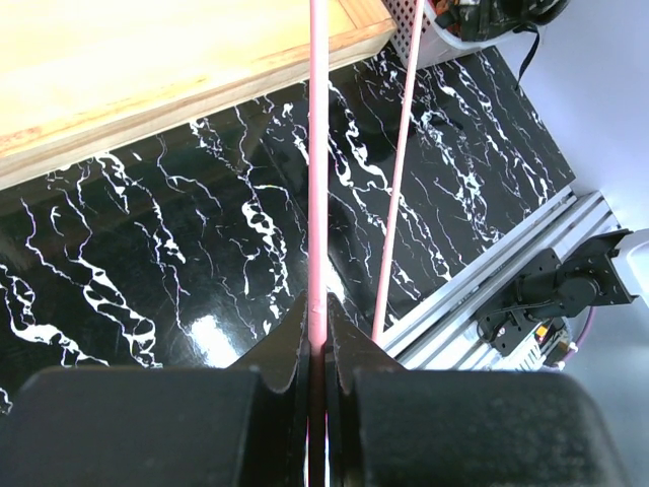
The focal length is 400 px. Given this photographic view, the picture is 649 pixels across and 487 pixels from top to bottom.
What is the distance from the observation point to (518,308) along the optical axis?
526mm

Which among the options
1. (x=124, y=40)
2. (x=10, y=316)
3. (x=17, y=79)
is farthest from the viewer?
(x=124, y=40)

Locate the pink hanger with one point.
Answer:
(317, 152)

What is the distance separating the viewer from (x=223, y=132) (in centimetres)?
43.6

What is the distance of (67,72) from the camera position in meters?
0.378

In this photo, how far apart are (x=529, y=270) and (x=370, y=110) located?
32.2cm

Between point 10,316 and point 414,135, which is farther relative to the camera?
point 414,135

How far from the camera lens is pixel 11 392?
303mm

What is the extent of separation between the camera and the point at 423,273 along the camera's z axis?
1.641 feet

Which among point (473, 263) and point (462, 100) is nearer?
point (473, 263)

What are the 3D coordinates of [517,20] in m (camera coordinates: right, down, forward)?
(0.239, -0.283, 0.488)

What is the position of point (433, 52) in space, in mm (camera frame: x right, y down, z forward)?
(143, -259, 522)

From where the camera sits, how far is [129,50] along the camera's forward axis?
0.409m

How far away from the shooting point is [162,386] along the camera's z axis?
33mm

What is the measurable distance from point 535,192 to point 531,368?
280 mm

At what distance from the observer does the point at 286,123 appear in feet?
1.555

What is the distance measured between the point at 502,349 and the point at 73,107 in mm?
557

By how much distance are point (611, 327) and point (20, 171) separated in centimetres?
80.8
